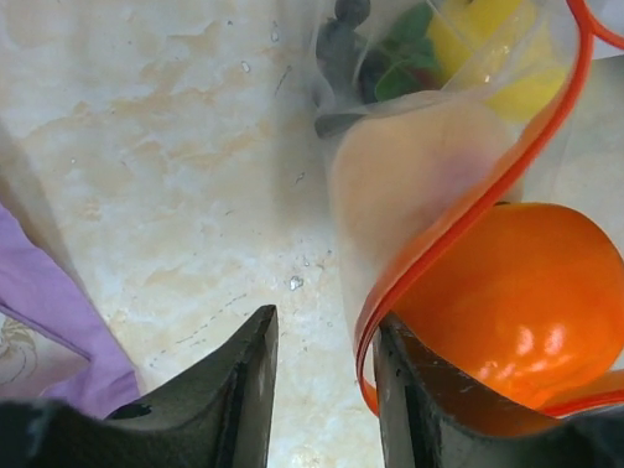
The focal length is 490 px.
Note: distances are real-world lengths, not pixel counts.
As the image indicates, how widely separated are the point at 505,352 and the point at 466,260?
2.7 centimetres

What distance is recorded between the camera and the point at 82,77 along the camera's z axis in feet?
0.791

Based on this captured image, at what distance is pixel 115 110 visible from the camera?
249 mm

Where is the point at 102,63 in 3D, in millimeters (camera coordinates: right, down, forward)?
(-103, -84, 243)

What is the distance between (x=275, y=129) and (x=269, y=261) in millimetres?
78

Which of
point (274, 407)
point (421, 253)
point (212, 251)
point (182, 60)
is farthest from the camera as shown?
point (274, 407)

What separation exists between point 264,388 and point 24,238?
0.172 m

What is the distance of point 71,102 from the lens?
0.791ft

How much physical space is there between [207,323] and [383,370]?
0.640 feet

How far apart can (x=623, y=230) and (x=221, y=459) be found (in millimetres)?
452

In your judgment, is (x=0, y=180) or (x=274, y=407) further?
(x=274, y=407)

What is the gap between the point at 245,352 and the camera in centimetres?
10.5

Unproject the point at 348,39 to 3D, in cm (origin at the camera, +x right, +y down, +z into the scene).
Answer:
(2.2, -11.5, 29.0)

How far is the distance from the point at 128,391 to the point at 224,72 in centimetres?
18.5

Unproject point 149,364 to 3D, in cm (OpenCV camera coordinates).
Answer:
(-9.4, 7.6, 27.7)

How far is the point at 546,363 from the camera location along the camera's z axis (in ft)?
0.419

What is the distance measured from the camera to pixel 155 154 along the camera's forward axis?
0.260 meters

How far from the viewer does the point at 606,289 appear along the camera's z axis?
0.436ft

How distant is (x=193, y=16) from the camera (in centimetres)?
25.6

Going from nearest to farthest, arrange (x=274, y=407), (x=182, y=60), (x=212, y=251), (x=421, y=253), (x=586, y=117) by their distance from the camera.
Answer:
(x=421, y=253) → (x=182, y=60) → (x=212, y=251) → (x=274, y=407) → (x=586, y=117)

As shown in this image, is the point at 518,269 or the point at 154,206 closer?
the point at 518,269

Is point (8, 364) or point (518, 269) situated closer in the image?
point (518, 269)

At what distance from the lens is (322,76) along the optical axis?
28.8cm
